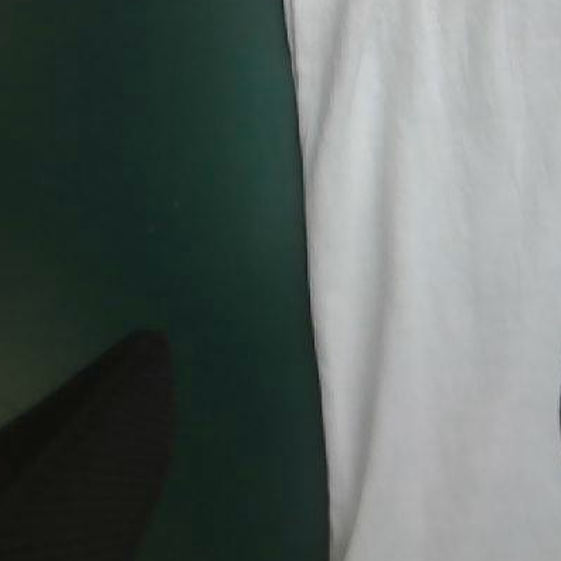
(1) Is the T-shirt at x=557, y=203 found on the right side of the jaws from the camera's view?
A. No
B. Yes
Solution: B.
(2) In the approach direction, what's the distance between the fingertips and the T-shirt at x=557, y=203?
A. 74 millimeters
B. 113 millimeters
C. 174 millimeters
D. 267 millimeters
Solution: C.
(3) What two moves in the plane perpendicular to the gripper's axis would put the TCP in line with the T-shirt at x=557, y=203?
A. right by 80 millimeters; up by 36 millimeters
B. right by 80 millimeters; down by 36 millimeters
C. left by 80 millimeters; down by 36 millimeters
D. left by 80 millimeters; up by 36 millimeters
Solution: B.
